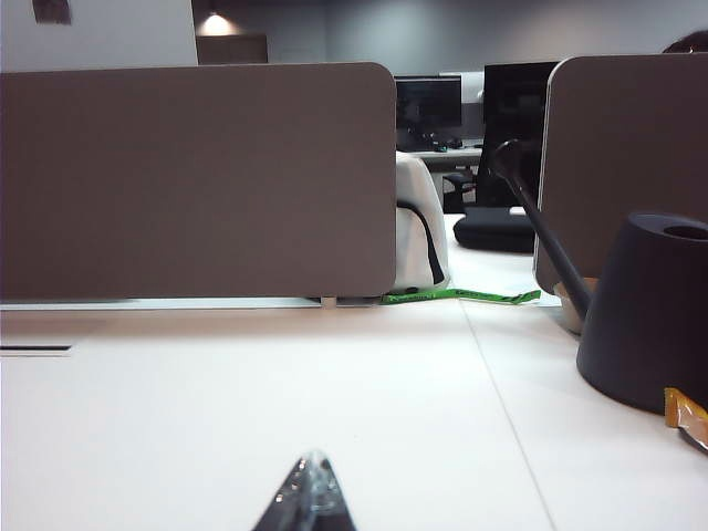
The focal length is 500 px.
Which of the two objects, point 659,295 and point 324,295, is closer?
point 659,295

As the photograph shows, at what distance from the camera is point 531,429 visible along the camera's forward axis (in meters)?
0.46

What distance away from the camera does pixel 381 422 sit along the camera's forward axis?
0.48m

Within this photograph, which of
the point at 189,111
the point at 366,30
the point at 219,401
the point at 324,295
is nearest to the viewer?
the point at 219,401

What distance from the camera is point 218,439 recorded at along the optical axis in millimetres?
456

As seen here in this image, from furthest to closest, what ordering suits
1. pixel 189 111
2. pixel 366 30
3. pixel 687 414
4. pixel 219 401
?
pixel 366 30 → pixel 189 111 → pixel 219 401 → pixel 687 414

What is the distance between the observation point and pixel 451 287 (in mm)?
837

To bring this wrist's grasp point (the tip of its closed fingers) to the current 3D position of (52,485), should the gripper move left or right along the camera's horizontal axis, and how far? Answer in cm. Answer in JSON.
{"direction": "left", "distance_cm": 23.6}

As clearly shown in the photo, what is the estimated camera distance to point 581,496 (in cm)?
38.2

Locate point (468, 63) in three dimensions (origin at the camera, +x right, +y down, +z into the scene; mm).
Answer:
(1008, -1869, 4713)

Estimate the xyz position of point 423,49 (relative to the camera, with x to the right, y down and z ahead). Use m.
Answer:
(0.595, -2.035, 4.788)

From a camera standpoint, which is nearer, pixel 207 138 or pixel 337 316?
pixel 207 138

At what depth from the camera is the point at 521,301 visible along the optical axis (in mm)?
764

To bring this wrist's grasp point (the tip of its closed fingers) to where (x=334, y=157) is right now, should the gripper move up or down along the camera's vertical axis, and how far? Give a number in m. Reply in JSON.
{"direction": "up", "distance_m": 0.181}

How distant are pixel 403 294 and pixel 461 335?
6.06 inches

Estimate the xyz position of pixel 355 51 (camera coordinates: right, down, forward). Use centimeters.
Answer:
(-4.6, -207.3, 492.5)

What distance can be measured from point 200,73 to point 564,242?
21.31 inches

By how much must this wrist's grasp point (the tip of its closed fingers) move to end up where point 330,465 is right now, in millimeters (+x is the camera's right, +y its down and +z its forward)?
(-16, 129, 321)

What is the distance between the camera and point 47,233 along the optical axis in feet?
2.35

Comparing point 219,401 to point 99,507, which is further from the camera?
point 219,401

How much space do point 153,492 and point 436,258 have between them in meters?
0.53

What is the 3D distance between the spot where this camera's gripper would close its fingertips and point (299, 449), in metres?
0.37

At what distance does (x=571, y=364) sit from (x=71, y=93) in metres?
0.71

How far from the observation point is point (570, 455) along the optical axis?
1.403 ft

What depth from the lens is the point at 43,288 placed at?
0.74 meters

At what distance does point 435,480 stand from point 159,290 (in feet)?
1.68

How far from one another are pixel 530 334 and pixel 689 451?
24.5 centimetres
